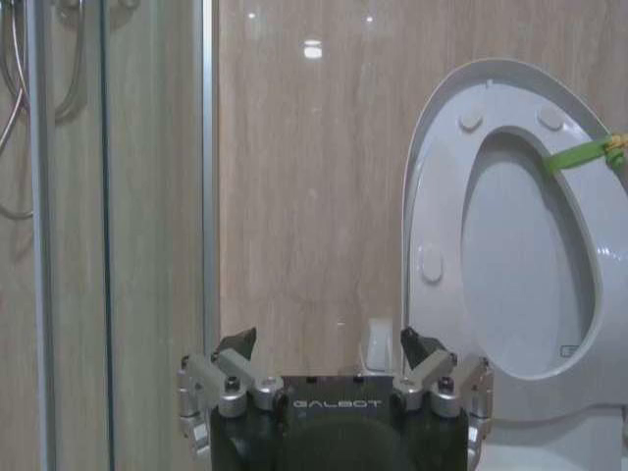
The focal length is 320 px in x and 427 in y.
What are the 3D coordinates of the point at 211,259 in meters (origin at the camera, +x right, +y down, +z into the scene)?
(-0.282, 0.045, 0.850)

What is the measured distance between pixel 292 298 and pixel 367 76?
49.2 centimetres

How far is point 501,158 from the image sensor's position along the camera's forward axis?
1.907 ft

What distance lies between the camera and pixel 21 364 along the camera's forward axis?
86.5cm

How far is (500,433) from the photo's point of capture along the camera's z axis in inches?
20.80

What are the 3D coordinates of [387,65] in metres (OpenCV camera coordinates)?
(0.186, -0.344, 0.852)

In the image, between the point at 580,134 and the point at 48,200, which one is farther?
the point at 580,134

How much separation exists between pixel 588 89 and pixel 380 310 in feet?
2.290

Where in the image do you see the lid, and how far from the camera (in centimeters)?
(530, 275), 55.7 centimeters

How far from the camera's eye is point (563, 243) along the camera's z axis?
0.535 meters

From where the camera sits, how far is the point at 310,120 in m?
0.864

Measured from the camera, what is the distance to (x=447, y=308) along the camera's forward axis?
487 millimetres

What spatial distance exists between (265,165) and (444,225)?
0.515 metres

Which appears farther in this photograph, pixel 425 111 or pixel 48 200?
pixel 425 111

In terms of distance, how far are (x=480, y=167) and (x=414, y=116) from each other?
300mm

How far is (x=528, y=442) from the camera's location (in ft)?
1.725

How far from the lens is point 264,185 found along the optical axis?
34.36 inches

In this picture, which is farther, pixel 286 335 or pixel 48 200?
pixel 286 335
